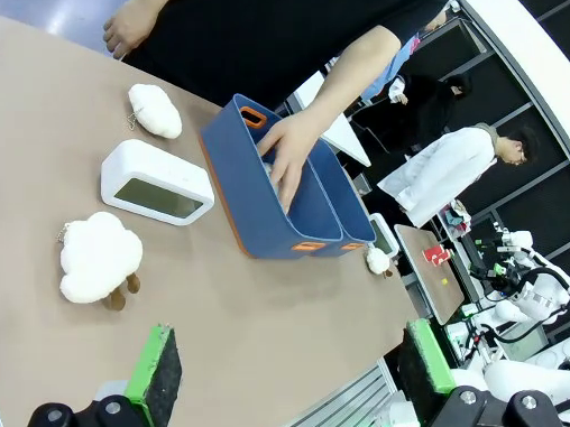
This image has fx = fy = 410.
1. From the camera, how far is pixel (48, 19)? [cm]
168.7 centimeters
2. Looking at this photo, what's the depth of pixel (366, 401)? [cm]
95.4 centimeters
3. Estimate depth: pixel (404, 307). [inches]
45.0 inches
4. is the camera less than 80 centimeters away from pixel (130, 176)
yes
